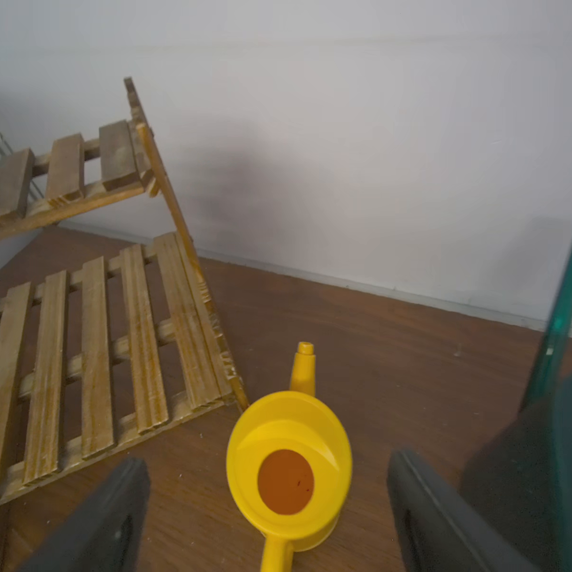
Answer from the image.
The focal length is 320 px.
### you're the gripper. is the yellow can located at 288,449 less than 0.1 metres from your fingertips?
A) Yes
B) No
B

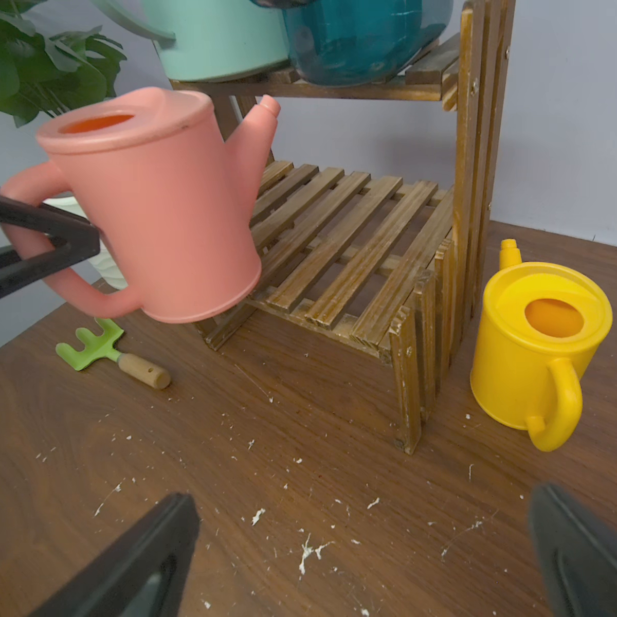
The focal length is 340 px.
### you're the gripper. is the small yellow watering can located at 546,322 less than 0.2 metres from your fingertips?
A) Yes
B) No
B

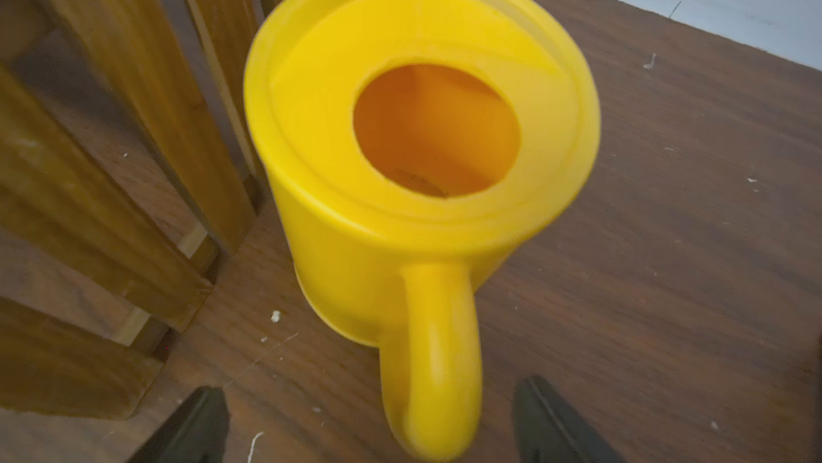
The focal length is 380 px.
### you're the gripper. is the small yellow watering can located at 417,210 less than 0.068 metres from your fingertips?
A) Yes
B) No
A

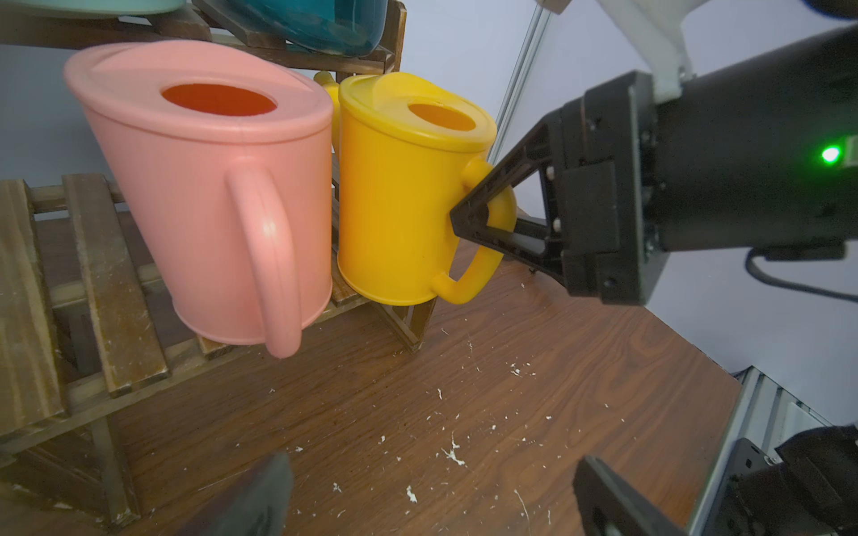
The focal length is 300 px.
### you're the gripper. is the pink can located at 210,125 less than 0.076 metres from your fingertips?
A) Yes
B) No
B

